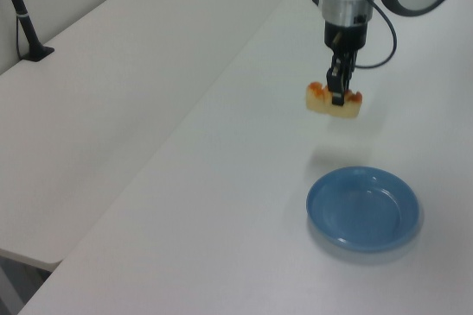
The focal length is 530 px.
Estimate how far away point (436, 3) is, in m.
0.771
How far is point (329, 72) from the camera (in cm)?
92.7
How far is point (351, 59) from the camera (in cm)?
94.8
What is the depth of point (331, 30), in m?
0.911
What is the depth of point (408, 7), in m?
0.768
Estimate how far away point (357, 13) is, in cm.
87.2
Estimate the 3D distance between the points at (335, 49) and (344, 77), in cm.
6.5
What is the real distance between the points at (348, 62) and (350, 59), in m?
0.007
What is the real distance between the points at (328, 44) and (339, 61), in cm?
3.7
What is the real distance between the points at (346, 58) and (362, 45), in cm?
3.7
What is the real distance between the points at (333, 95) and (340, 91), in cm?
4.0
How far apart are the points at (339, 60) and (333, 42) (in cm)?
3.6
